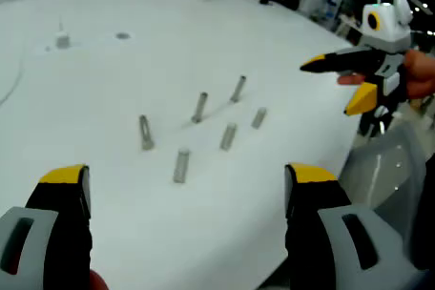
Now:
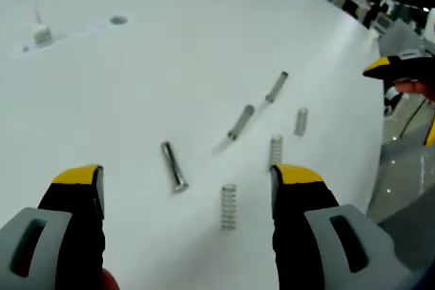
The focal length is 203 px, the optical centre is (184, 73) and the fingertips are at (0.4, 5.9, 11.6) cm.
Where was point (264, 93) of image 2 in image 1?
[229, 94]
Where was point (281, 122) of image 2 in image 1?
[241, 116]
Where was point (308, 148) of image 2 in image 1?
[264, 139]
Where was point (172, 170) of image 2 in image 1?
[144, 134]
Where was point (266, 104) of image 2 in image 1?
[230, 103]
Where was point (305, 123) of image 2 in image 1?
[263, 119]
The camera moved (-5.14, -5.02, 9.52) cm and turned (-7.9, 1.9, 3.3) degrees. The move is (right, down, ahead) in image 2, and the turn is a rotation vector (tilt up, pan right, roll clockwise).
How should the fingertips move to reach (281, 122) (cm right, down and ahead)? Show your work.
Match in image 1: (241, 116)
Lens distortion: too large to triangulate
Estimated depth ~ 27.8 cm
Right of the camera ~ 14.9 cm
Down from the camera ~ 7.5 cm
Offset = (right, down, depth) - fingertips = (14.9, 7.5, 27.8) - (0.4, 5.9, 11.6) = (14.5, 1.6, 16.2) cm
Is that point where the fingertips would close? no
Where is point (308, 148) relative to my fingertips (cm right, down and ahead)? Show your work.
Match in image 1: (264, 139)
Lens distortion: too large to triangulate
Estimated depth ~ 24.6 cm
Right of the camera ~ 18.5 cm
Down from the camera ~ 11.2 cm
Offset = (right, down, depth) - fingertips = (18.5, 11.2, 24.6) - (0.4, 5.9, 11.6) = (18.1, 5.3, 13.0) cm
Is that point where the fingertips would close? no
